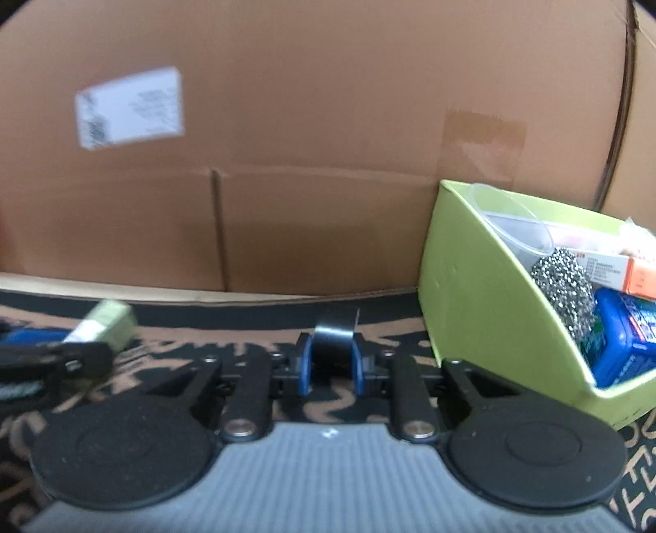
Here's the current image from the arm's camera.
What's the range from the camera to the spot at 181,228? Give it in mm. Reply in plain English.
207 millimetres from the camera.
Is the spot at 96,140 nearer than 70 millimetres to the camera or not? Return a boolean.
false
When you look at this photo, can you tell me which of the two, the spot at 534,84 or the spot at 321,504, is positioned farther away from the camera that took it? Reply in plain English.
That would be the spot at 534,84.
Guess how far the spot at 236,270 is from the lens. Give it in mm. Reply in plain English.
That's 233 millimetres.
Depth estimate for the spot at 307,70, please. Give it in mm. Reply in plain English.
The depth is 154 millimetres.
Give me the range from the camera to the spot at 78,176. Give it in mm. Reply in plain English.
Around 171 millimetres.
